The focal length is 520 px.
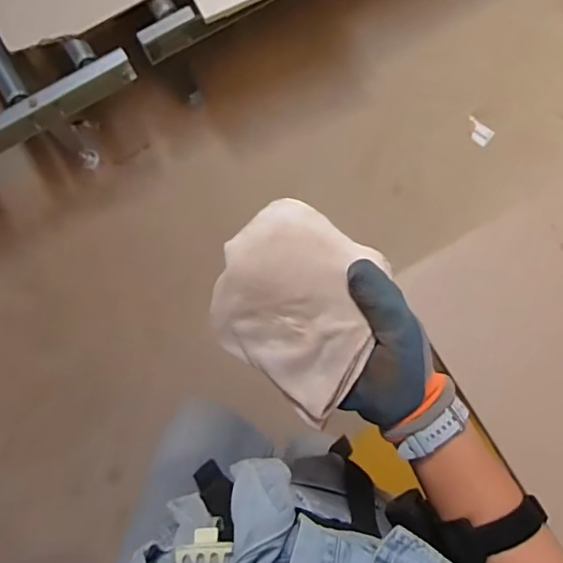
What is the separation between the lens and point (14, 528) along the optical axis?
1.52 meters

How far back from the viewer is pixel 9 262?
1.58 metres

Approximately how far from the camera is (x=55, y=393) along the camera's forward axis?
1.61 m

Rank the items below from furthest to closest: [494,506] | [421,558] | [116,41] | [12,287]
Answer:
1. [12,287]
2. [116,41]
3. [494,506]
4. [421,558]

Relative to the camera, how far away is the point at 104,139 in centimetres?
162.6

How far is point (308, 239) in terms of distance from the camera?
40.6 cm

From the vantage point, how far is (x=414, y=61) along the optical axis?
1.76m

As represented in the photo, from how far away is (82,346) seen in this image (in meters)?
1.65

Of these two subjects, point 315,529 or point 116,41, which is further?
point 116,41

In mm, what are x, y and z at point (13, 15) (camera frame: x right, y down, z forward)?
(-810, -804, 1669)

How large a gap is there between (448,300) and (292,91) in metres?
1.30

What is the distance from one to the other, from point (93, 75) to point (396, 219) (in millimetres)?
866

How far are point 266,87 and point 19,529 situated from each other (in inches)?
60.47

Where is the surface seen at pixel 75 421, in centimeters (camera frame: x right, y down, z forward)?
(-63.1, 42.9, 162.4)

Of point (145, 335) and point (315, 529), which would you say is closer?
point (315, 529)

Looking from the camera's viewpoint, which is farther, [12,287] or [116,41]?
[12,287]

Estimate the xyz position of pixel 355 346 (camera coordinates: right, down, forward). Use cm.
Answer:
(5.5, 4.8, 38.6)

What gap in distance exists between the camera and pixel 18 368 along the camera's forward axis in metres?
1.58

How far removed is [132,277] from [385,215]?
31.89 inches

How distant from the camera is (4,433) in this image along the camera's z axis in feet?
5.09

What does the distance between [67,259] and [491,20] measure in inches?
62.23

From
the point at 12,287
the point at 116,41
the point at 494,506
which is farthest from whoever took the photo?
the point at 12,287

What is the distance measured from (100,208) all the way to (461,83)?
3.972 feet
